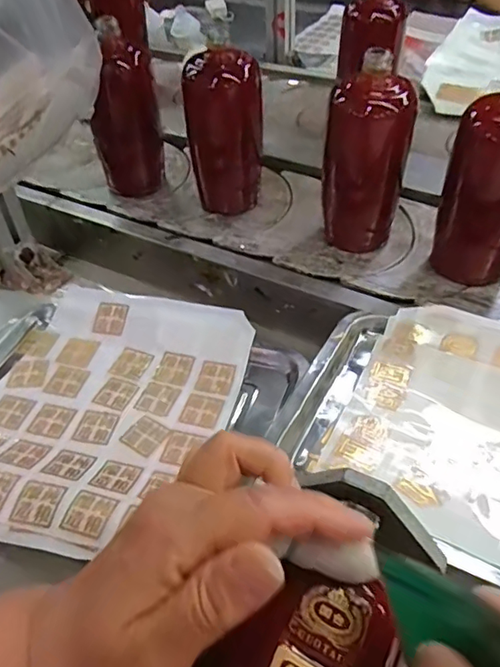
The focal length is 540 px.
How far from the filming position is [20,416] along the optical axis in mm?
458

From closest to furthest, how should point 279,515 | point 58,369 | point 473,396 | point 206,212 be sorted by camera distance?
point 279,515 < point 473,396 < point 58,369 < point 206,212

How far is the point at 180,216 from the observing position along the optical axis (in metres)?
0.623

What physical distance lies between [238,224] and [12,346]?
0.278 m

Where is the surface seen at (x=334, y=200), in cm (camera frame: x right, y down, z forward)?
(8.8, -13.9, 55.9)

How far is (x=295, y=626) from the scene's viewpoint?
8.08 inches

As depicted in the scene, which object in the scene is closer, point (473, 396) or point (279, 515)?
point (279, 515)

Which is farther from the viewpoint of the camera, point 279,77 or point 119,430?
point 279,77

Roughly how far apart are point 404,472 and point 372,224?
0.301 metres

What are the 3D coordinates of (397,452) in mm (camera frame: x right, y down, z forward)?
(100, 81, 363)

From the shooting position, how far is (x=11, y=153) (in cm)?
41.6

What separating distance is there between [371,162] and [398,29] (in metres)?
0.291

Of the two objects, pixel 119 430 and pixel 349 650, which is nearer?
pixel 349 650

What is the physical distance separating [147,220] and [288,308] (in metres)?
0.210

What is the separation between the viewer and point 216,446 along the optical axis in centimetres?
23.8

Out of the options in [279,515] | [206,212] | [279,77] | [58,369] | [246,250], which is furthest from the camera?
[279,77]

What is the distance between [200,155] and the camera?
596 millimetres

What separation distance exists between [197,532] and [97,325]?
0.362m

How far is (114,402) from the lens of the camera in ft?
1.533

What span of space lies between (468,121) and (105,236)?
1.304 feet

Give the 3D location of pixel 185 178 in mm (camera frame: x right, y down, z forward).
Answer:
(-83, -200, 692)

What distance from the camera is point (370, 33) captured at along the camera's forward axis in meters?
0.682

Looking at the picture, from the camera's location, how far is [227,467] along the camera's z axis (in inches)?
9.28
